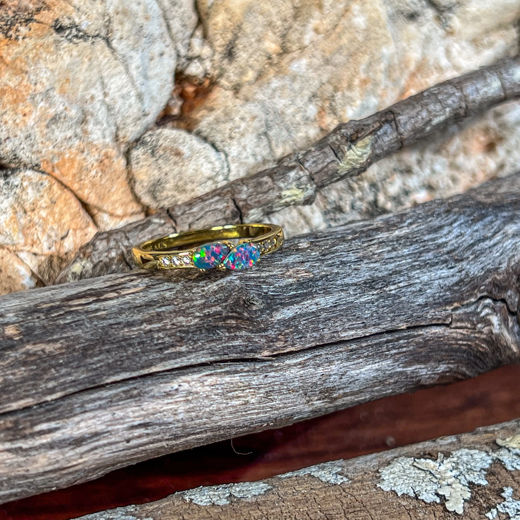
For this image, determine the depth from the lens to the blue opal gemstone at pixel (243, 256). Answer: 9.9cm
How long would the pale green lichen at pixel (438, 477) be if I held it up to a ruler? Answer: 1.4cm
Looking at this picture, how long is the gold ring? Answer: 2.1cm
